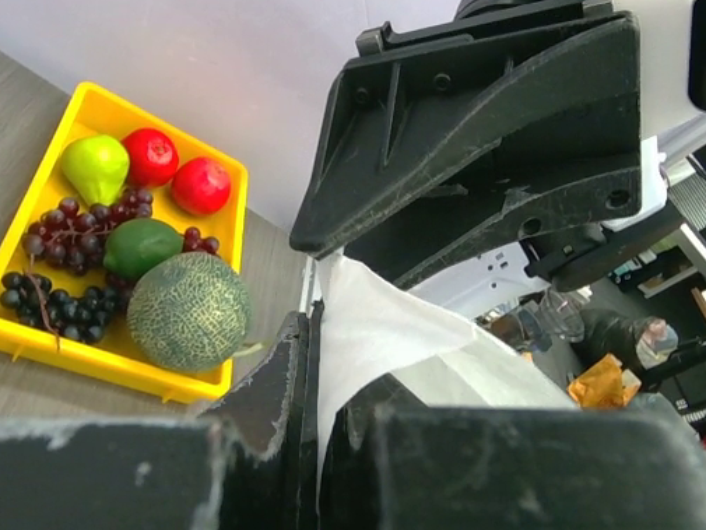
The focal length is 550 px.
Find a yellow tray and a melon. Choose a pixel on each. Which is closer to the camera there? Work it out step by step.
Yellow tray: at (97, 111), depth ≈ 70.6 cm
Melon: at (189, 305), depth ≈ 49.8 cm
Comparison: 49.8 < 70.6
Closer: melon
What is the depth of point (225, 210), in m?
0.76
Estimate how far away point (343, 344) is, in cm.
11.1
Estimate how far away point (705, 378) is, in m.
3.63
